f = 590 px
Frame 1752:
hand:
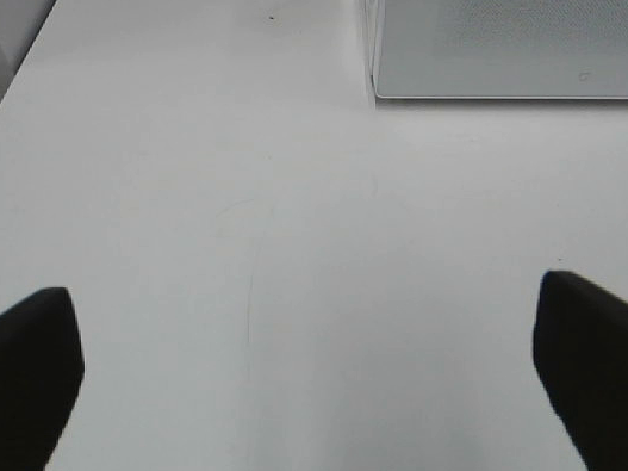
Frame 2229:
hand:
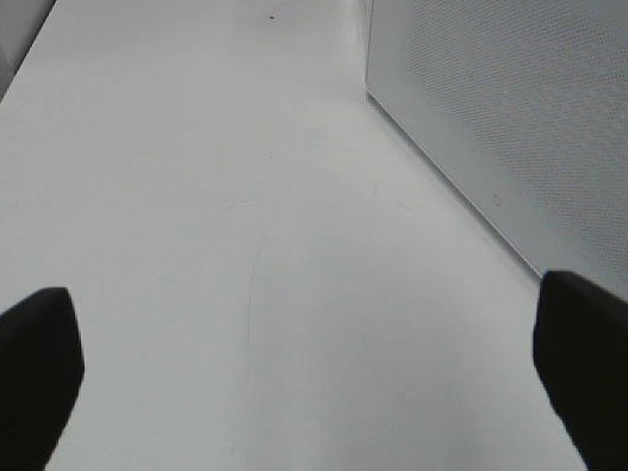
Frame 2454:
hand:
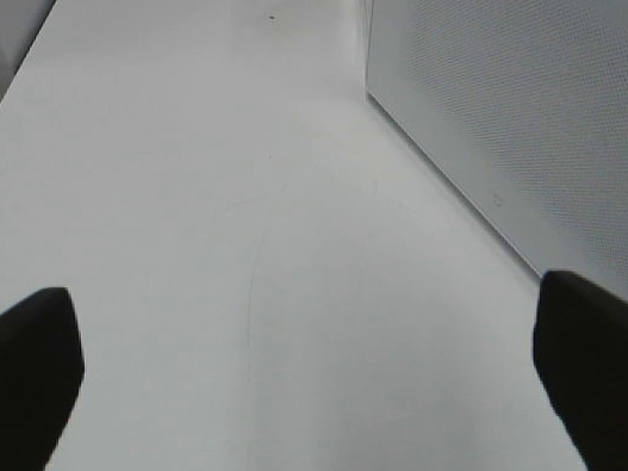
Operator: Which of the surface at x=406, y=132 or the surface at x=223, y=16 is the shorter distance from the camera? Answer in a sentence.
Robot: Of the two, the surface at x=406, y=132 and the surface at x=223, y=16, the one nearest the camera is the surface at x=406, y=132.
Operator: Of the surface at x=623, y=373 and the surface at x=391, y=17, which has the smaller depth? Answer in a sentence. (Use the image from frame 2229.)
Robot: Between the surface at x=623, y=373 and the surface at x=391, y=17, the one closer to the camera is the surface at x=623, y=373.
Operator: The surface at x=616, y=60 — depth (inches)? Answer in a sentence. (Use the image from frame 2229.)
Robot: The distance between the lens and the surface at x=616, y=60 is 11.1 in.
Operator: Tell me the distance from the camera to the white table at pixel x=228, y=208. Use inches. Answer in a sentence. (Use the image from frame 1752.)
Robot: From the lens, the white table at pixel x=228, y=208 is about 18.2 in away.
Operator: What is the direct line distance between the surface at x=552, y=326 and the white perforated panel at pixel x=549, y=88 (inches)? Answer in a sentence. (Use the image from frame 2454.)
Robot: Taking depth into account, the surface at x=552, y=326 and the white perforated panel at pixel x=549, y=88 are 9.8 in apart.
